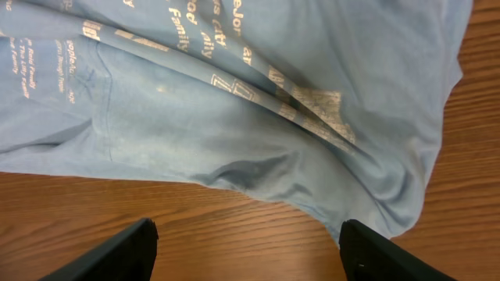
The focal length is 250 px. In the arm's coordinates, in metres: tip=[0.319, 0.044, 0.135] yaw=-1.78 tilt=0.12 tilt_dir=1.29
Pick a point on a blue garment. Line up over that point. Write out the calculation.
Blue garment: at (268, 98)
Spot straight below the gripper: (267, 113)
Error right in the image ≈ 0.000 m
Error up in the image ≈ 0.014 m
Image right, in the arm's axes = (cos(yaw), sin(yaw)) = (cos(-1.78), sin(-1.78)) = (-0.208, -0.978)
Image up, in the arm's axes = (-sin(yaw), cos(yaw)) = (0.978, -0.208)
Move = error right × image right + error up × image up = 0.000 × (-0.208, -0.978) + 0.014 × (0.978, -0.208) = (0.014, -0.003) m
New position = tip + move = (0.319, 0.044) + (0.014, -0.003) = (0.333, 0.041) m
Length of the move = √(0.014² + (-0.003)²) = 0.014 m
Lined up to begin with (within 0.02 m)? 0.014 < 0.02, so yes
